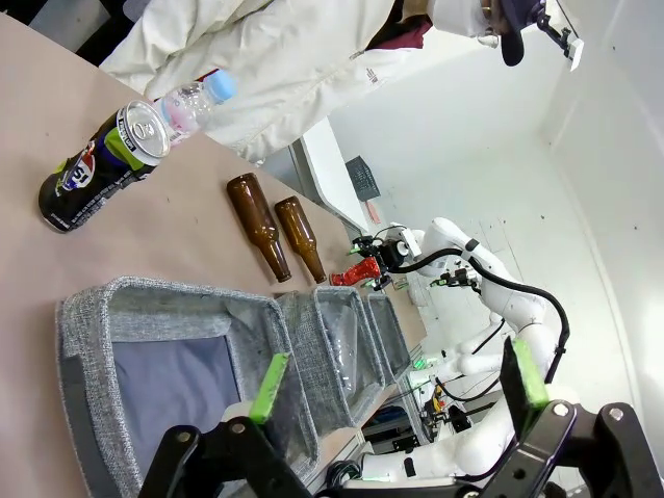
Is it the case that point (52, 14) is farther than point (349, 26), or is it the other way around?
point (52, 14)

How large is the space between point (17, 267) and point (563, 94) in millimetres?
3249

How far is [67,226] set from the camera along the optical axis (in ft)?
0.92

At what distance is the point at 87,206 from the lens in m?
0.27

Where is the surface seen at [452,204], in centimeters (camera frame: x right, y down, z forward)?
(118.0, -44.2, 356.7)

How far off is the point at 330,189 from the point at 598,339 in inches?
122.40

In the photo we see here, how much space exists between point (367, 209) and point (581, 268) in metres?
2.21

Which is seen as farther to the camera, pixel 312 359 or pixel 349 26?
pixel 349 26

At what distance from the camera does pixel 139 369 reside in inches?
12.29

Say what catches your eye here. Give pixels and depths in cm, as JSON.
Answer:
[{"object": "dark can", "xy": [97, 171], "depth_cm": 25.3}]

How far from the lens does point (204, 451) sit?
89 millimetres

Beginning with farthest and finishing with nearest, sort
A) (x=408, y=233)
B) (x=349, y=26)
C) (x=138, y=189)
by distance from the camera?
1. (x=408, y=233)
2. (x=349, y=26)
3. (x=138, y=189)

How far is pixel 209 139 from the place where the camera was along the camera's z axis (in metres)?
0.63

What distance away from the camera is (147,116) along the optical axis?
26.3cm

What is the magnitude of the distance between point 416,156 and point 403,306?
1.45m

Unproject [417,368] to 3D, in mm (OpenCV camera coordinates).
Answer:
(528, 734, 2199)

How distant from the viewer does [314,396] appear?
505 mm

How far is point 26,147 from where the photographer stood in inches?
10.36
